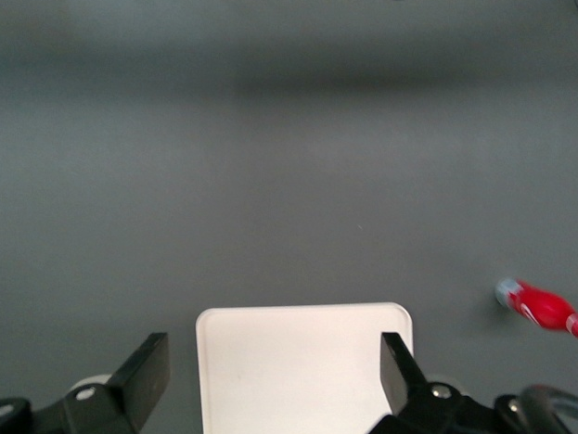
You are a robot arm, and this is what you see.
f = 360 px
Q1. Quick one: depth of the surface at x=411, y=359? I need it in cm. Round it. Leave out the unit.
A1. 12

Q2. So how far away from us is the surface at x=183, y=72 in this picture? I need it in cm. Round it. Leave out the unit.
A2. 63

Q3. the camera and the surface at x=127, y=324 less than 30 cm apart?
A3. no

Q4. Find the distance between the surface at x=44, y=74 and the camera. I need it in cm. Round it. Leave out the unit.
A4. 65

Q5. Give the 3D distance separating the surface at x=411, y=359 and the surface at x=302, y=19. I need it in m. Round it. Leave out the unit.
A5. 0.63

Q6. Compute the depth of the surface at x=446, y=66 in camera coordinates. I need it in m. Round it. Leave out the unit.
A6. 0.60

